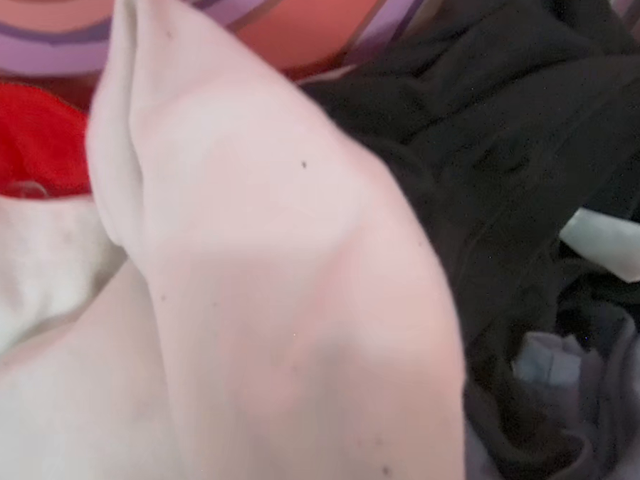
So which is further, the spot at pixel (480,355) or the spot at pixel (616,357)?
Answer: That would be the spot at pixel (616,357).
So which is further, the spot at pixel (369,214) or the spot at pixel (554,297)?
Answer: That would be the spot at pixel (554,297).
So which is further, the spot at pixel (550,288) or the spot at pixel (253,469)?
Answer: That would be the spot at pixel (550,288).
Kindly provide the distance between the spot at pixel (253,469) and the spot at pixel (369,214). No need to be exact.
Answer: About 65 millimeters, straight-line.
